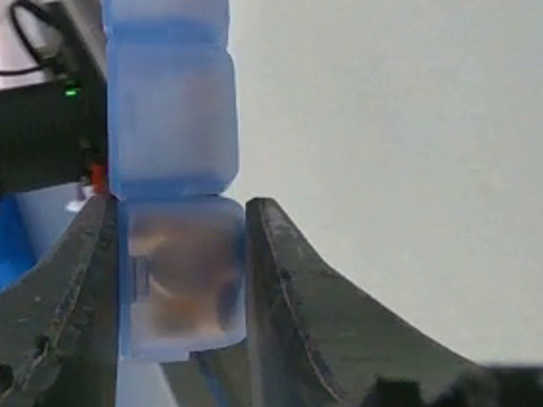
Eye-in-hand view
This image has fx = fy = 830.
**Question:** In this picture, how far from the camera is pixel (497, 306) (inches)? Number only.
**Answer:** 8.0

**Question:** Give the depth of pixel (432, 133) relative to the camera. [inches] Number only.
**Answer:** 8.3

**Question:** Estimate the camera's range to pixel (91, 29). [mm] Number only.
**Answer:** 474

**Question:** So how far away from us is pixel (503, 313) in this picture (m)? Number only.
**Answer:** 0.203

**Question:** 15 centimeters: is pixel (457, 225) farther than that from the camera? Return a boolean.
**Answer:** true

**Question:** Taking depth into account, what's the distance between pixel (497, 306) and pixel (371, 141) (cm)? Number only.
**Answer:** 5.8

